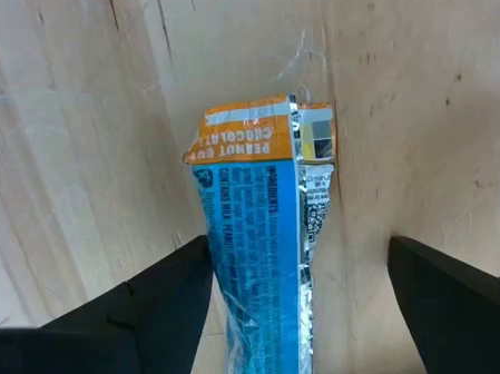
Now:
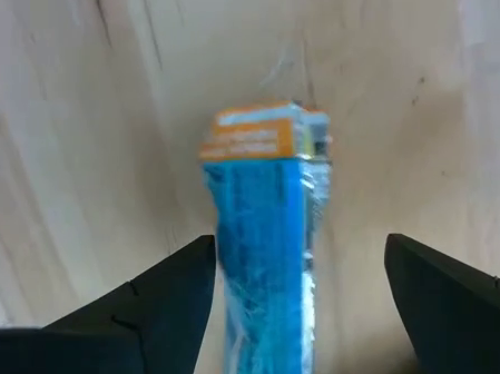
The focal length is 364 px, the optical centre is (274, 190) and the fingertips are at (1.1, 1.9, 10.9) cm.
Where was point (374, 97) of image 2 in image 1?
[403, 94]
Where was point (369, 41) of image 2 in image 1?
[400, 28]
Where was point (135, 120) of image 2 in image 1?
[141, 111]
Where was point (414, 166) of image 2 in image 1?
[444, 173]
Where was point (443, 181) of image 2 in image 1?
[477, 192]
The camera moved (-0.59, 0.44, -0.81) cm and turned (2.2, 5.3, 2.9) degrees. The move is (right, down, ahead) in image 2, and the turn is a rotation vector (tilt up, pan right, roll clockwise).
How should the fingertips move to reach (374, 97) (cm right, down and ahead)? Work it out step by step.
Same point in image 1: (403, 94)
Lens distortion: small
With the camera's turn undone = (403, 94) rotated by (-2.2, -5.3, -2.9) degrees = (361, 106)
Shift in x = 361 − 374 = -13 px
Pixels from centre = 361 − 274 = 87 px
Depth = (focal length × move right − pixels from centre × move ahead) / shift = (364 × (-0.59) − 87 × (-0.81)) / (-13) = (-214.76 − (-70.47)) / (-13) = -144.29 / (-13) = 11.1 cm
Right of the camera = (x − centre x) × depth / focal length = (374 − 274) × 11.1 / 364 = 3.0 cm
Down from the camera = (y − centre y) × depth / focal length = (97 − 190) × 11.1 / 364 = -2.8 cm
Offset = (right, down, depth) − fingertips = (3.0, -2.8, 11.1) − (1.1, 1.9, 10.9) = (1.9, -4.7, 0.2) cm
Between the fingers? no
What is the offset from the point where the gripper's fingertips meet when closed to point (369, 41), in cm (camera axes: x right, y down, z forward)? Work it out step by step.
Same point in image 1: (400, 28)
Lens distortion: small
With the camera's turn undone = (400, 28) rotated by (-2.2, -5.3, -2.9) degrees = (354, 43)
Shift in x = 354 − 369 = -15 px
Pixels from centre = 354 − 274 = 80 px
Depth = (focal length × move right − pixels from centre × move ahead) / shift = (364 × (-0.59) − 80 × (-0.81)) / (-15) = (-214.76 − (-64.8)) / (-15) = -149.96 / (-15) = 10.0 cm
Right of the camera = (x − centre x) × depth / focal length = (369 − 274) × 10.0 / 364 = 2.6 cm
Down from the camera = (y − centre y) × depth / focal length = (41 − 190) × 10.0 / 364 = -4.1 cm
Offset = (right, down, depth) − fingertips = (2.6, -4.1, 10.0) − (1.1, 1.9, 10.9) = (1.5, -6.0, -0.9) cm
Between the fingers? no
